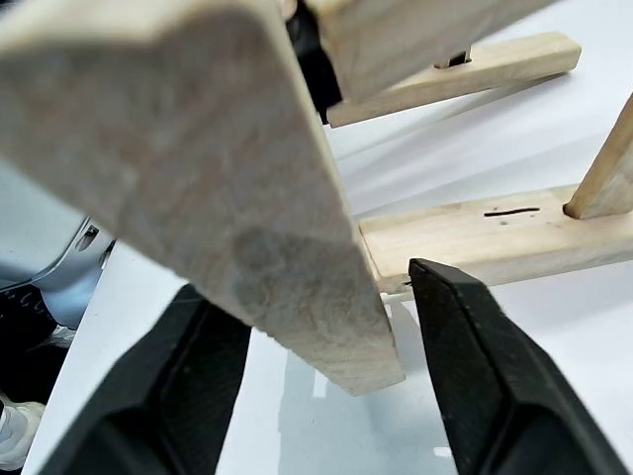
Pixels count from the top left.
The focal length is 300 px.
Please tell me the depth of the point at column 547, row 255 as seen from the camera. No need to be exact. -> 5 inches
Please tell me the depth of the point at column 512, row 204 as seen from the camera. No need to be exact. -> 6 inches
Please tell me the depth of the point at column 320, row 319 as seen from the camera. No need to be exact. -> 3 inches
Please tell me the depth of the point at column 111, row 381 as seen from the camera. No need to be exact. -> 2 inches
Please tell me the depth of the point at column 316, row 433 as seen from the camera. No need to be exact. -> 5 inches
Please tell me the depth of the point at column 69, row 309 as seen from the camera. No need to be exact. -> 10 inches
